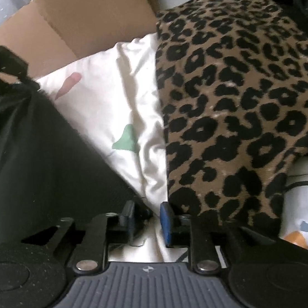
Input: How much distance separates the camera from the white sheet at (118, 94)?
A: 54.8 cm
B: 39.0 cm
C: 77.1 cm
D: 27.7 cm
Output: D
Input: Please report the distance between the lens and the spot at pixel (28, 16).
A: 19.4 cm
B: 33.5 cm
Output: B
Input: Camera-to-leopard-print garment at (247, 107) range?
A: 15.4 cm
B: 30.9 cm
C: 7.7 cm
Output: A
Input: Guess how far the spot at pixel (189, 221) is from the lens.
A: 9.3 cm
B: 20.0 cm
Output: A
